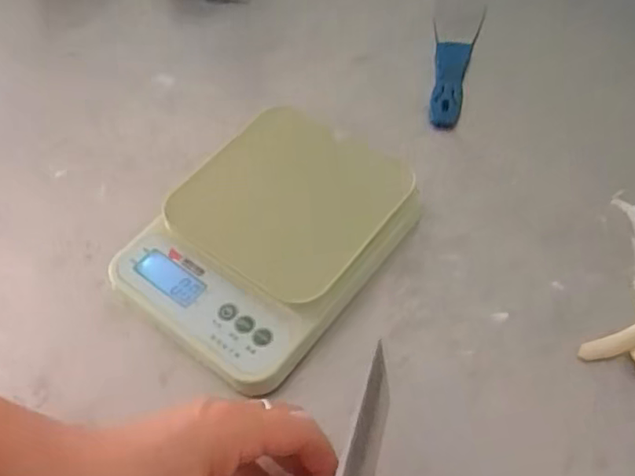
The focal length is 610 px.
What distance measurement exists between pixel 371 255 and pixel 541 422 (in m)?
0.149

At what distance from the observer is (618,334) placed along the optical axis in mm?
389

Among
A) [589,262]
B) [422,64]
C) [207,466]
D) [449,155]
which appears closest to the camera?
[207,466]

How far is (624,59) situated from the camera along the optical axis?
54.0cm

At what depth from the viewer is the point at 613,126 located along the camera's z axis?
492 mm

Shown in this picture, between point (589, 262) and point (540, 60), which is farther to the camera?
point (540, 60)

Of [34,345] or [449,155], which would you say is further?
[449,155]

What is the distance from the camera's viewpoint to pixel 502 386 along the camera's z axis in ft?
1.258

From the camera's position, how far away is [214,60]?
1.927 feet

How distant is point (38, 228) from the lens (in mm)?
483

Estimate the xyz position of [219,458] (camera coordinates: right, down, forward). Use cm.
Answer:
(-4.4, 10.0, 27.9)

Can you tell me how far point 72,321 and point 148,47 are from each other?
11.95 inches

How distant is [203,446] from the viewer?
0.276 metres

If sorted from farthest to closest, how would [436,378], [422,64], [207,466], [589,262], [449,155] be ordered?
[422,64], [449,155], [589,262], [436,378], [207,466]

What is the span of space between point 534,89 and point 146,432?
1.361ft

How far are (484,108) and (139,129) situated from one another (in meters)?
0.299

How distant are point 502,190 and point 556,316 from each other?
0.362 feet

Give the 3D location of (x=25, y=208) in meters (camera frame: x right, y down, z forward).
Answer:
(-0.236, -0.024, 0.495)

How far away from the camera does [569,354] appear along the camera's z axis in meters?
0.390

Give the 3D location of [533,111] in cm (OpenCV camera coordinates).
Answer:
(17.9, -10.4, 50.4)

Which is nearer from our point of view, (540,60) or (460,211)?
(460,211)

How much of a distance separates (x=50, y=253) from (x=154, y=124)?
0.144 meters

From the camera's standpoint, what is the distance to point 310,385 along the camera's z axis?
0.389 meters
